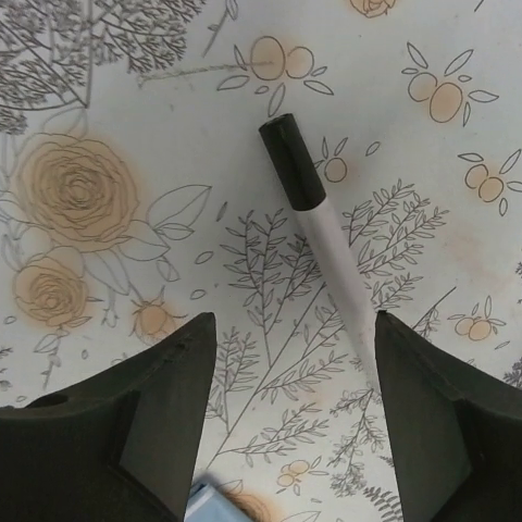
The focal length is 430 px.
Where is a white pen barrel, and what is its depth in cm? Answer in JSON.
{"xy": [319, 222], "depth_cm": 15.0}
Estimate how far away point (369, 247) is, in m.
0.161
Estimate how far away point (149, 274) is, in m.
0.158
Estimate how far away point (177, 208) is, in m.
0.150
